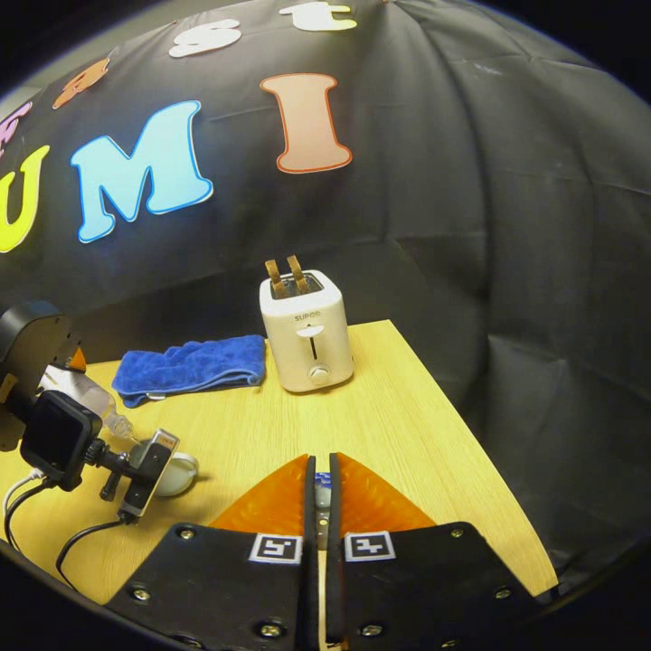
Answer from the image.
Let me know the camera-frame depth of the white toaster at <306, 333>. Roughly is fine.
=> 39 centimeters
